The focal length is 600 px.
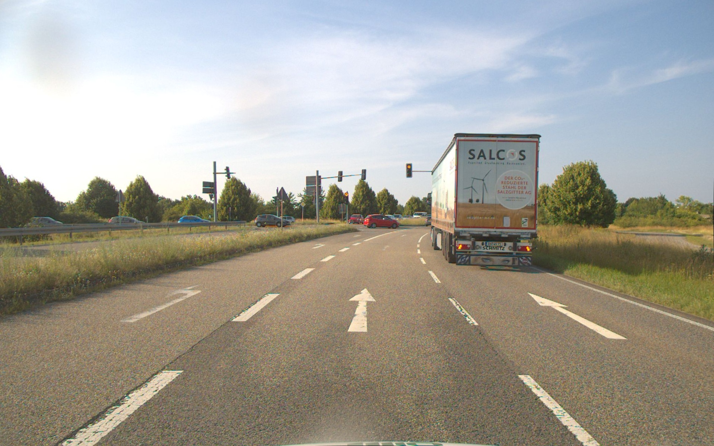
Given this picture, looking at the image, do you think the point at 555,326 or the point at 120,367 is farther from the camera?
the point at 555,326

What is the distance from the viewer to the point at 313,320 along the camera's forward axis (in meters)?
9.05

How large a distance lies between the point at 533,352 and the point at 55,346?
5.57 metres

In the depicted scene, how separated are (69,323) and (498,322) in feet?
20.2

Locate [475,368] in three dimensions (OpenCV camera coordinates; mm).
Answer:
(1178, 1478, 6254)

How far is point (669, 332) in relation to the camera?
861 centimetres

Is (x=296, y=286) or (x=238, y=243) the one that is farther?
(x=238, y=243)

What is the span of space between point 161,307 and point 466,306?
17.1 ft

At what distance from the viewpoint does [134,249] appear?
54.8 feet

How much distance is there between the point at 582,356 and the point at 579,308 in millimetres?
4093

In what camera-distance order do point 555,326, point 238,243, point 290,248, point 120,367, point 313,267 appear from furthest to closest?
point 290,248
point 238,243
point 313,267
point 555,326
point 120,367

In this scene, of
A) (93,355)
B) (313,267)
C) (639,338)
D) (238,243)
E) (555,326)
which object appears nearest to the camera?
(93,355)

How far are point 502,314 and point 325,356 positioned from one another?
4.22 meters

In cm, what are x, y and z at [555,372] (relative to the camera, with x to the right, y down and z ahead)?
(194, 147, 606)

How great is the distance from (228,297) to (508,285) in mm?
6531

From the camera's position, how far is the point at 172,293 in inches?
463

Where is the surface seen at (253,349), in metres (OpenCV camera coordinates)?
(-1.28, 1.46, 7.05)

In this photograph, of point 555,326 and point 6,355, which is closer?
point 6,355

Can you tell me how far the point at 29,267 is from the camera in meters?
11.3

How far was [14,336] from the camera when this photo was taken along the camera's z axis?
24.3 ft

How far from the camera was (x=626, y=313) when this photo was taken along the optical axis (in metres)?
10.3

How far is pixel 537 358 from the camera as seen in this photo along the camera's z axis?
22.3 ft

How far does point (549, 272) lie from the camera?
18.3 meters
